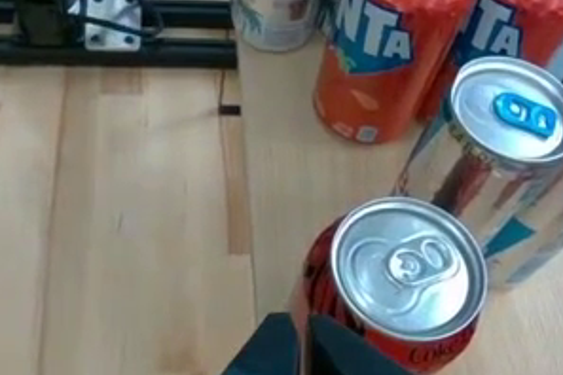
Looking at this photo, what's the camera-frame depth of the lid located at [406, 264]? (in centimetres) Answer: 21.0 cm or so.
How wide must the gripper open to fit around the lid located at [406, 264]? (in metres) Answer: Best guess: 0.052 m.
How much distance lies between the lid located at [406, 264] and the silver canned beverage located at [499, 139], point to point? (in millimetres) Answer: Somewhere around 62 mm.
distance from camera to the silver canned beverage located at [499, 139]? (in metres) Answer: Its depth is about 0.227 m.
